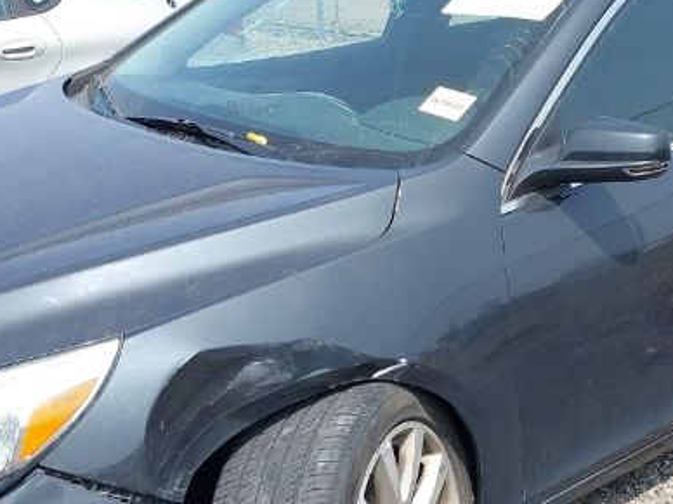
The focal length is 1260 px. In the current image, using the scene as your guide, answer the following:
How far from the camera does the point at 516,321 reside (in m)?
2.69

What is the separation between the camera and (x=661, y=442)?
319 centimetres

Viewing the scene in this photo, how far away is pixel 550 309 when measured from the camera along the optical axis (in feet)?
9.02

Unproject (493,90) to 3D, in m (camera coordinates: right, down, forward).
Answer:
(0.36, -0.37, 2.87)

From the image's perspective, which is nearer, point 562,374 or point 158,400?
point 158,400

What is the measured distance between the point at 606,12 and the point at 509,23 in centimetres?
24

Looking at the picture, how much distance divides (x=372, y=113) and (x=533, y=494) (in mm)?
975

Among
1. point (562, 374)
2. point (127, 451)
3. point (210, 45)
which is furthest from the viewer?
point (210, 45)

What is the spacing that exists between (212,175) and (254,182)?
115 millimetres

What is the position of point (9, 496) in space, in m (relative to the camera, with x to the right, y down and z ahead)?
(-0.53, 0.40, 2.14)

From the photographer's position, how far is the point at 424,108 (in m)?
2.94

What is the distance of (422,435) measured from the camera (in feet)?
8.42

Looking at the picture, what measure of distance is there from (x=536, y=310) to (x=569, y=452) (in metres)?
0.42

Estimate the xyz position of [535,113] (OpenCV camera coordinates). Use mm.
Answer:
(446, -313, 2815)

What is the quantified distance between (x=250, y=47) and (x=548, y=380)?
1401 mm

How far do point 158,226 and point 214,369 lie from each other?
0.36 m

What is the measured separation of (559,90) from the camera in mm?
2870

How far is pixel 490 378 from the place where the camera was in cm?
266

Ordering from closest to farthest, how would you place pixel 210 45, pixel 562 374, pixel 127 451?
pixel 127 451 < pixel 562 374 < pixel 210 45

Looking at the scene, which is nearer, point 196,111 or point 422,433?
point 422,433

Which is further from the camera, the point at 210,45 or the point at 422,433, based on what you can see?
the point at 210,45

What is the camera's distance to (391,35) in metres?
3.30

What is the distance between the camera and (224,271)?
2398mm
